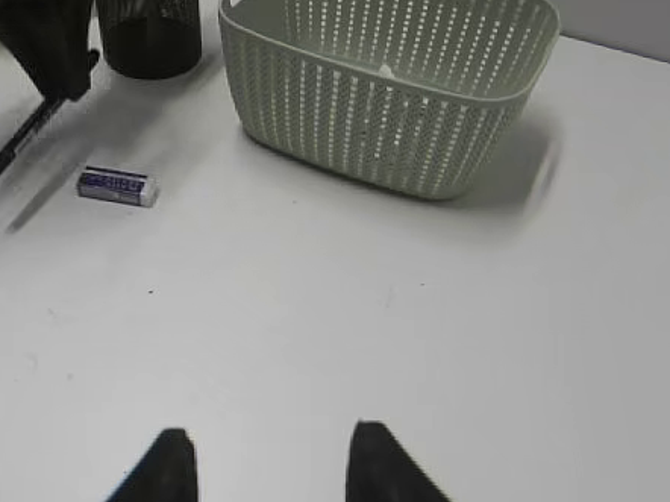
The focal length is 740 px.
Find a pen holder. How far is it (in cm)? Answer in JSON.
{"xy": [147, 26], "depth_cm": 54.6}
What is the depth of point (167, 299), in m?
0.43
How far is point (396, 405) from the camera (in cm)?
39.7
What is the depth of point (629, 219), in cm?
50.1
